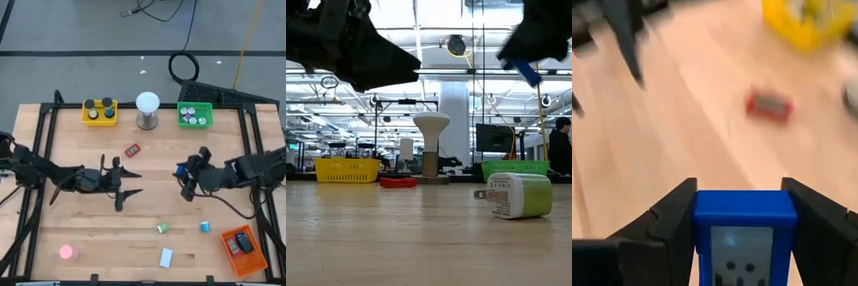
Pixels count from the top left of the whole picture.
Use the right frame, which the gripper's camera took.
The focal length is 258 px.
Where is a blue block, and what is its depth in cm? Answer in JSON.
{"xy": [745, 237], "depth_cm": 8.6}
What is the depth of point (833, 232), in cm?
6.4
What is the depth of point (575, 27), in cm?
21.0
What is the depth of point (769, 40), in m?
0.475
